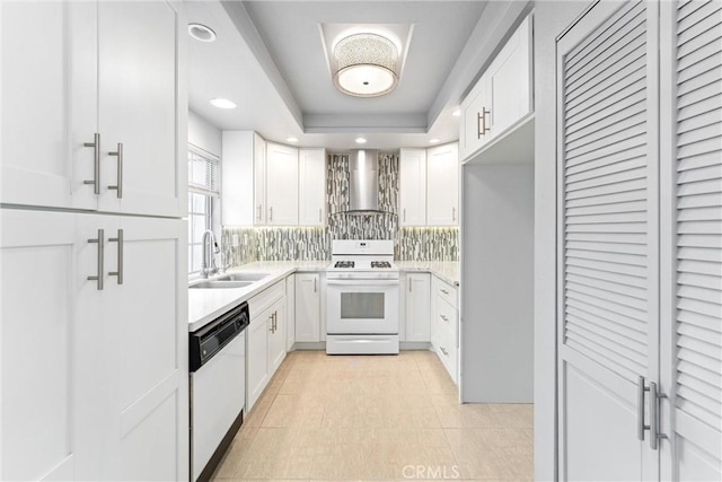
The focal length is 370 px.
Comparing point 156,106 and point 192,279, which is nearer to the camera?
point 156,106

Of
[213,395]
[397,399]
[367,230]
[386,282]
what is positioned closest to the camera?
[213,395]

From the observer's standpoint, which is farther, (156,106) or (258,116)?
(258,116)

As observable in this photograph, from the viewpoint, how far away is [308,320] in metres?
3.94

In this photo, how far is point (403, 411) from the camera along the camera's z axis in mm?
2590

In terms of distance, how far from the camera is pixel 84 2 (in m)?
0.88

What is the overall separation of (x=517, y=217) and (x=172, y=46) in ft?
7.82

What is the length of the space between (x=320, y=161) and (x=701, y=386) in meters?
3.85

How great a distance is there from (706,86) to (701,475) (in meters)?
0.81

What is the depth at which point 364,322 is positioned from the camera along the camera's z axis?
3848 millimetres

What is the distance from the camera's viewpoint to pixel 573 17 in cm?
123

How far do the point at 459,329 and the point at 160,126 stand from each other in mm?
2376

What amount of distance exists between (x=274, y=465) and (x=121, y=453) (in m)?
1.13

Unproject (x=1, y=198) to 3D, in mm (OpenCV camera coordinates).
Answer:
(-681, -81, 694)

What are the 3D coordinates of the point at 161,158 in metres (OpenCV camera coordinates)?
(-0.68, -0.28, 1.24)

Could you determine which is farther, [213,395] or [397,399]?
[397,399]

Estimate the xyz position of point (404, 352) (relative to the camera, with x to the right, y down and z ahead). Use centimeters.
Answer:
(47, 120, 392)

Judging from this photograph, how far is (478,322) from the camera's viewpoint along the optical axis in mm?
2738

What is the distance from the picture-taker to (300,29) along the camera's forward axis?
2.12m

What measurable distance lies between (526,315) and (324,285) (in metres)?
2.04

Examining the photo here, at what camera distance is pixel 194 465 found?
1.62 m

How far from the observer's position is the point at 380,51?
2258 millimetres

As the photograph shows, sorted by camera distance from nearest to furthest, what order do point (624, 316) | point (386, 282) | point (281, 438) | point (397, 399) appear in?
1. point (624, 316)
2. point (281, 438)
3. point (397, 399)
4. point (386, 282)
